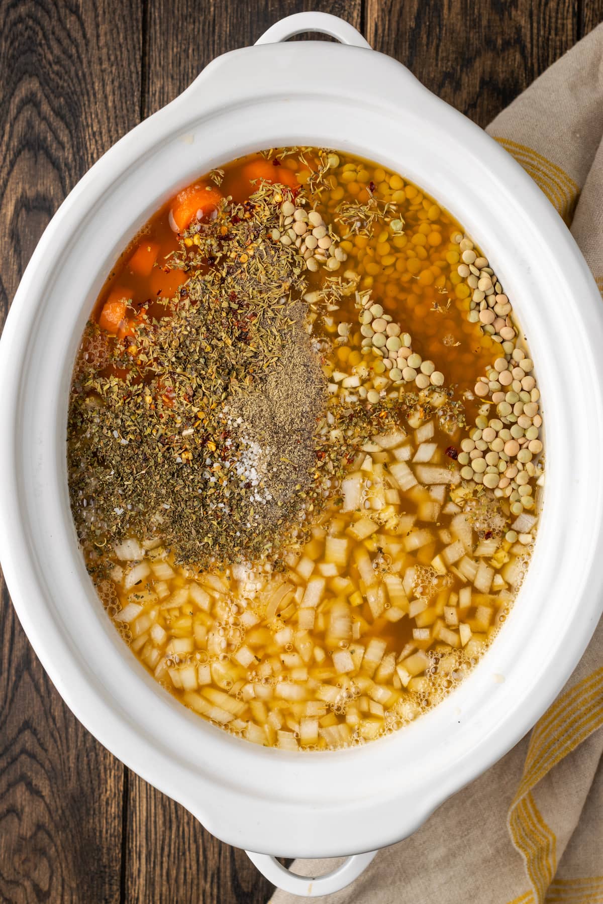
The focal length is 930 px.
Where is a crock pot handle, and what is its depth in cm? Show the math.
Position in the image: (314, 25)
Endpoints: (264, 31), (359, 31)
Size in the image = 359 − 264 = 95 px
Actual size ≈ 4.0 cm
Depth = focal length × actual size / size in the image = 930 × 4.0 / 95 = 39.2 cm
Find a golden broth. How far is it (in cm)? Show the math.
Position in the image: (391, 492)
Endpoints: (309, 746), (377, 167)
Size in the image = √((377 − 309)² + (746 − 167)²) = 583 px
Actual size ≈ 25.1 cm
Depth = focal length × actual size / size in the image = 930 × 25.1 / 583 = 40.0 cm
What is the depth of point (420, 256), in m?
0.396
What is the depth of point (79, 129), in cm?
46.0
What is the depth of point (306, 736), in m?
0.404
